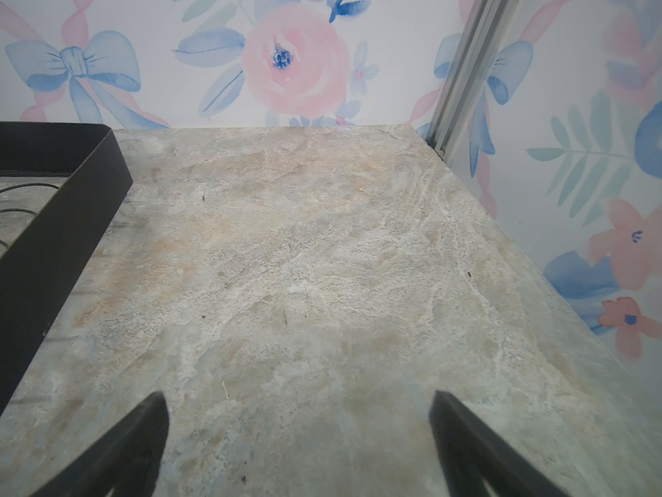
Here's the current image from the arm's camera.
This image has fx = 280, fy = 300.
Operator: How much farther from the viewer is the spot at pixel (424, 230) than the empty black two-tier dish rack at (32, 266) in meters? Round it.
Robot: Around 0.15 m deeper.
Operator: Depth-wise, the spot at pixel (160, 381) or the spot at pixel (38, 65): which comes first?
Robot: The spot at pixel (160, 381).
Operator: How much farther from the viewer is the spot at pixel (468, 182) than the spot at pixel (37, 378) in meters? Round it.
Robot: 0.29 m farther.
Operator: Give me the direct distance from the spot at pixel (37, 378) to the empty black two-tier dish rack at (32, 266). (in meters) Round it.
Robot: roughly 0.07 m
Operator: How far does the spot at pixel (390, 457) lie from the point of view of this shot in meters? Round it.
Robot: Somewhere near 0.16 m.
